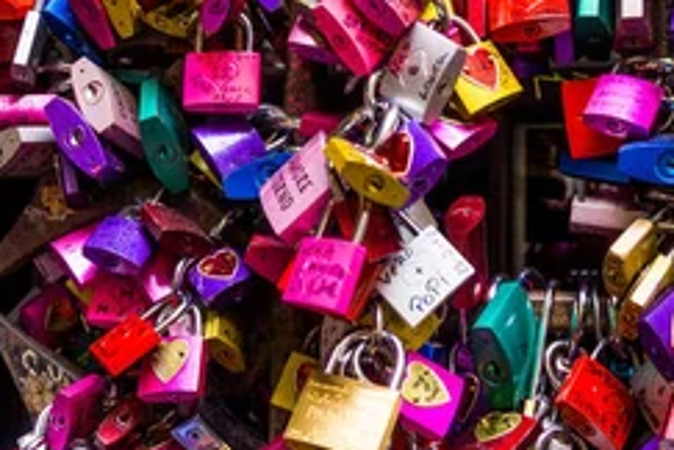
### How much distance lies between the blue padlock at pixel (672, 162) and the padlock at pixel (348, 409), point to point? A rough figure will do.
around 163 mm

### At what distance from the camera does the pink padlock at pixel (298, 190) appear? A rough figure will do.
around 787 mm

### Length of the straight line joining pixel (231, 129) and the pink padlock at pixel (298, 190)? A rough figure will do.
around 62 mm

